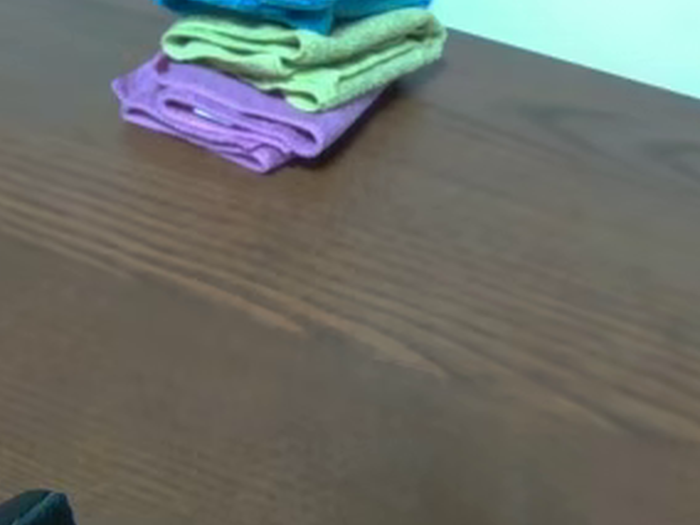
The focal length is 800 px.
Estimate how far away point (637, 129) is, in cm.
54.3
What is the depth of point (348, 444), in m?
0.295
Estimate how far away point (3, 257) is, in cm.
33.6
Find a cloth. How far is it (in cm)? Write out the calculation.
Location: (304, 65)
Endpoints: (304, 29), (306, 108)
Apparent size = sqrt((306 - 304)^2 + (108 - 29)^2) = 79 px
Physical size ≈ 4.0 cm
Distance = focal length * physical size / apparent size = 800 * 4.0 / 79 = 40.5 cm
